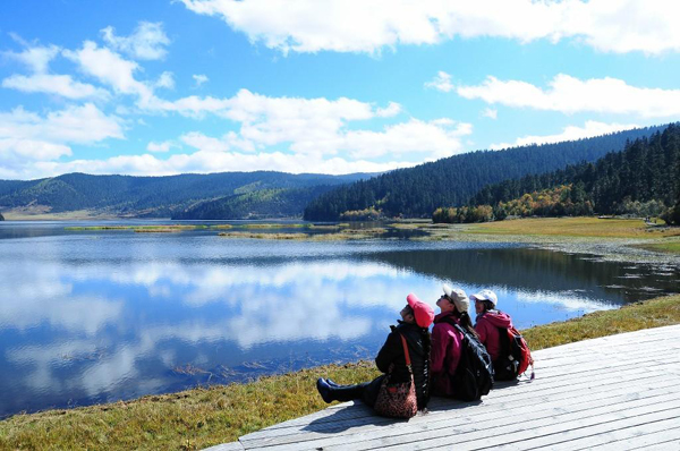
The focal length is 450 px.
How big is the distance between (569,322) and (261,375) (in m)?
14.9

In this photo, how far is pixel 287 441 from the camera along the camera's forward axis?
6336mm

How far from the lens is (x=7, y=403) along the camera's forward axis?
14242 mm

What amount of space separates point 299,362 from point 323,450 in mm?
12529

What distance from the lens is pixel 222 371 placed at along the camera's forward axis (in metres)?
17.1

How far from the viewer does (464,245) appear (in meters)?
78.1

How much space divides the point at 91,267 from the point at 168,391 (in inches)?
1508

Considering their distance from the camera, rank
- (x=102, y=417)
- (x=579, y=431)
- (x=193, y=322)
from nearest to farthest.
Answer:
(x=579, y=431) < (x=102, y=417) < (x=193, y=322)

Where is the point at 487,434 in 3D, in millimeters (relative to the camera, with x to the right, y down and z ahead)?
(2114, 2989, 6449)

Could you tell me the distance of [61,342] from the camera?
2111cm

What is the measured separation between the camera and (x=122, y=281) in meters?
39.1

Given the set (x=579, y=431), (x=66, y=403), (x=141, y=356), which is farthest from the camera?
(x=141, y=356)

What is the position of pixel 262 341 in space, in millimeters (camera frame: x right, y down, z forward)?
(-3660, 5476, 21266)

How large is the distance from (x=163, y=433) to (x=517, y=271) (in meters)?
42.5

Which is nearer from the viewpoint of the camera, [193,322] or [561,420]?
[561,420]

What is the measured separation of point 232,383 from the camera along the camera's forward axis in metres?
14.8

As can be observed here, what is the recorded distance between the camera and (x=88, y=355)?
63.2 ft

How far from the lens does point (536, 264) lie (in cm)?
5106

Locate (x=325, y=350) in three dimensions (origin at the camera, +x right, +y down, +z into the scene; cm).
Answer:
(-62, 551, 1986)

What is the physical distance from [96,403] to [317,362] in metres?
7.87

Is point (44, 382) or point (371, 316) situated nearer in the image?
point (44, 382)

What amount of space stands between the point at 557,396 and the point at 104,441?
352 inches

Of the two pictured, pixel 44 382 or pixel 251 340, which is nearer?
pixel 44 382
